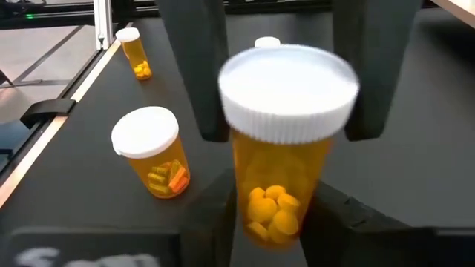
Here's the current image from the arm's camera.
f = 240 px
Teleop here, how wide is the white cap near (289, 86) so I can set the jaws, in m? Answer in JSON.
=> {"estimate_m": 0.026}
